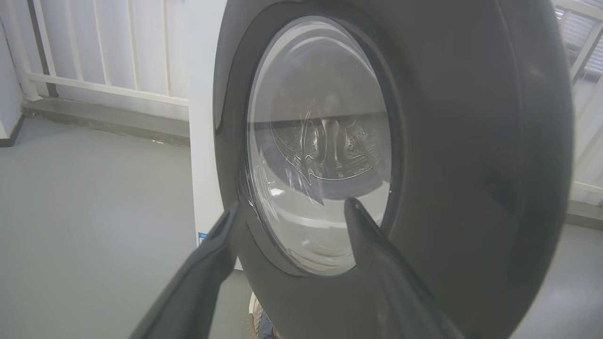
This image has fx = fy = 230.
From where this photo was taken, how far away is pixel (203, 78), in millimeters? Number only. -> 423
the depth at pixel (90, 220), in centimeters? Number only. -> 75.7
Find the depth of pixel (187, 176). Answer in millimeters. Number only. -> 1102
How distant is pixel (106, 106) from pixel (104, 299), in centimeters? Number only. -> 148.5
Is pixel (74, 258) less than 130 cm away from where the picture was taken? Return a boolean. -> True
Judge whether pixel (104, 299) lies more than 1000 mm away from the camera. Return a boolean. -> False
